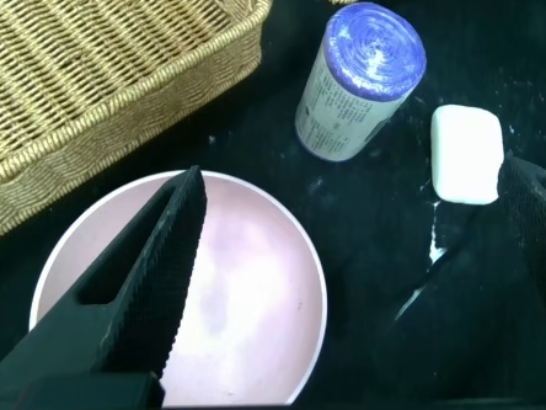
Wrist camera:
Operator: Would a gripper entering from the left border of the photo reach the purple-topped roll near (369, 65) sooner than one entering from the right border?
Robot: no
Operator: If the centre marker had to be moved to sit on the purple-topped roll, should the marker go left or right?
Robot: right
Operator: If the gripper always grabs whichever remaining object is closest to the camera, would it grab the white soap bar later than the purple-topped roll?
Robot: yes
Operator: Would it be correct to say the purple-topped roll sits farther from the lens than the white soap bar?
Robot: no
